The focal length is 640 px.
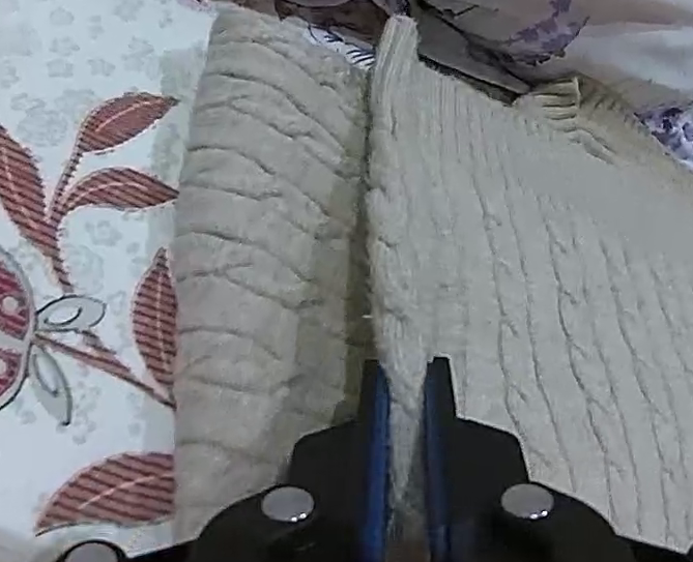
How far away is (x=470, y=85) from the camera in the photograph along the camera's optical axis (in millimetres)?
259

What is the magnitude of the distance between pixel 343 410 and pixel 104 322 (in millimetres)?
57

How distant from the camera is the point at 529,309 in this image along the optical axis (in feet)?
0.57

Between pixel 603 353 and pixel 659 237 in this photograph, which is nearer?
pixel 603 353

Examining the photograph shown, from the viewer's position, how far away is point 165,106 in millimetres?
176

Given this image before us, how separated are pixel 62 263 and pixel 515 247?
0.13 metres

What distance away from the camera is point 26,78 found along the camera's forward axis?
0.15 metres

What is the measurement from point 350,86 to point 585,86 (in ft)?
0.43

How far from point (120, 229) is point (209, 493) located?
2.73 inches

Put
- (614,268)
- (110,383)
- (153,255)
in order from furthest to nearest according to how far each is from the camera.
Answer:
(614,268) > (153,255) > (110,383)

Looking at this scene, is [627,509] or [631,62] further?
[631,62]

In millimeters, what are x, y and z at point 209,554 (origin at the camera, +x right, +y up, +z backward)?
(-17, -33, -72)

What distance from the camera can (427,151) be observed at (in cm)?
19.4

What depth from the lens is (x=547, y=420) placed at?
0.15m

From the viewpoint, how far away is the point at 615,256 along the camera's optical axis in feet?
0.70

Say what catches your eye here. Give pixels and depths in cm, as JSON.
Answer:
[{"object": "beige knit garment", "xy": [619, 294], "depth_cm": 20.0}]

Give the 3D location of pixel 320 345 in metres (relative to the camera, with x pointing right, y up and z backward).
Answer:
(-0.006, -0.014, -0.141)

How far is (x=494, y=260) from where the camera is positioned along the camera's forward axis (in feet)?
0.59
